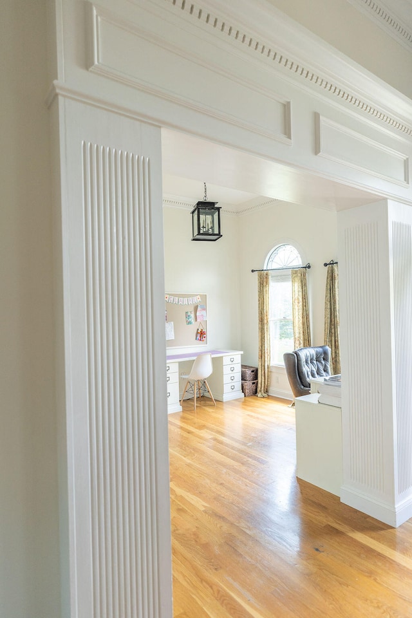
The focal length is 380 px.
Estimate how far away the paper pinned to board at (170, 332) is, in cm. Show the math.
Edge pixels: (169, 321), (170, 340)
Real size ≈ 29.4 cm
Apparent size = √((170 - 169)² + (340 - 321)²) = 19 px
Distance from the camera = focal length · real size / apparent size = 380 · 29.4 / 19 = 588.0 cm
